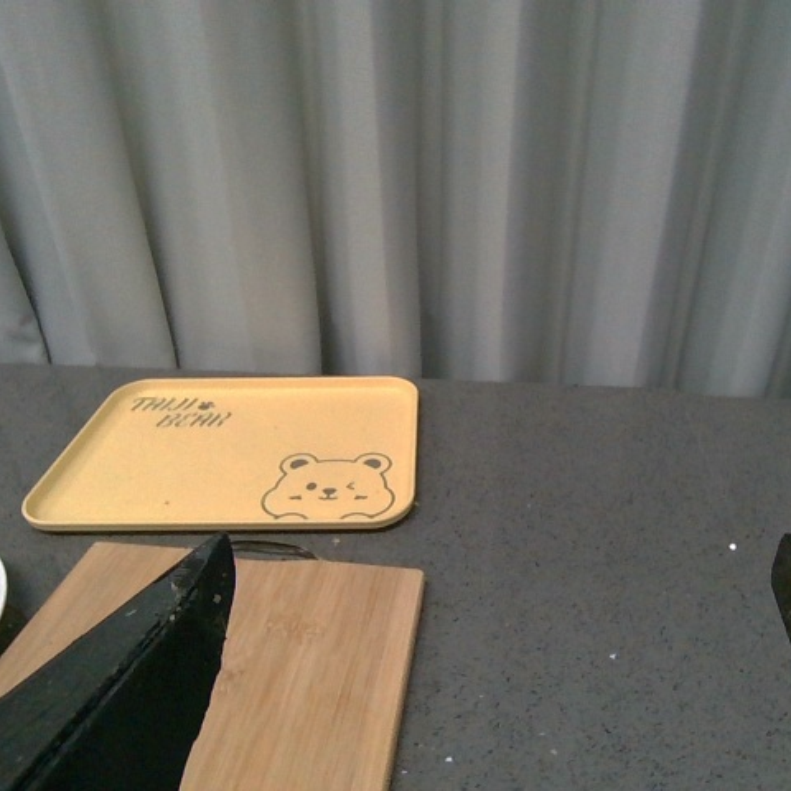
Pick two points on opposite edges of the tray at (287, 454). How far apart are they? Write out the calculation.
True span ~ 31.6 cm
Edge pixels: (60, 454), (414, 454)
Span in pixels = 414 - 60 = 354 px
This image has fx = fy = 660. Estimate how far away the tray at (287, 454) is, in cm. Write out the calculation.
Depth = focal length * true span / span in pixels = 660 * 31.6 / 354 = 58.9 cm
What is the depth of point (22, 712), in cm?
6.4
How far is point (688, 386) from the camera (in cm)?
74.7
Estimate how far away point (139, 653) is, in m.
0.073
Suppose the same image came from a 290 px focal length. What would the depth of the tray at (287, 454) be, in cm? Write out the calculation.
Depth = focal length * true span / span in pixels = 290 * 31.6 / 354 = 25.9 cm
